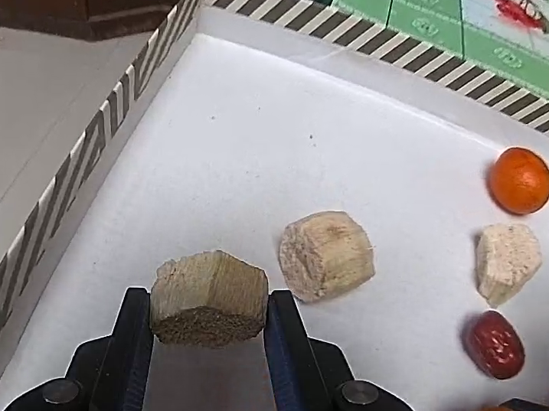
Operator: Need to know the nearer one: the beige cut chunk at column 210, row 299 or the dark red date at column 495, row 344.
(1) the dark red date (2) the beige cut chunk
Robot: (2)
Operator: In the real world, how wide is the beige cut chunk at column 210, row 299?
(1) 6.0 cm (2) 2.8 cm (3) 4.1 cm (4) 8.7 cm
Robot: (2)
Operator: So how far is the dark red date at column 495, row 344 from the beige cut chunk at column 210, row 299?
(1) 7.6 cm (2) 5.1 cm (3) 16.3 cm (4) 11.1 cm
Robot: (4)
